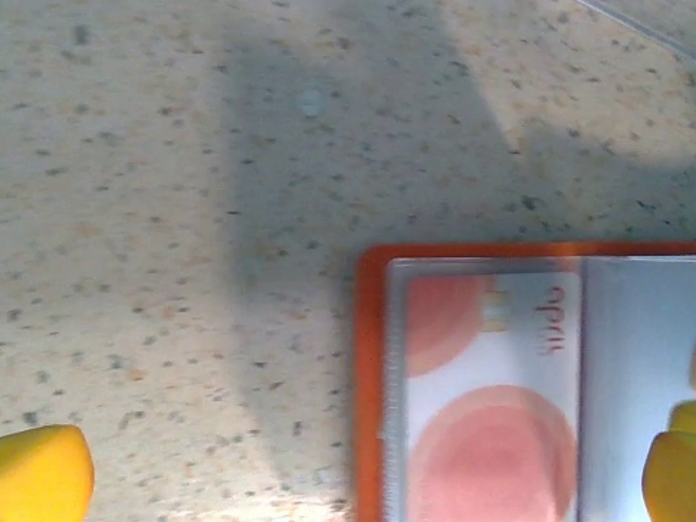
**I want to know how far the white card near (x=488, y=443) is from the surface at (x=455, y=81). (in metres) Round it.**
0.11 m

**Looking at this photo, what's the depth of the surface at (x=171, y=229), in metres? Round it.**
0.16 m

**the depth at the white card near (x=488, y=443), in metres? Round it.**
0.16 m

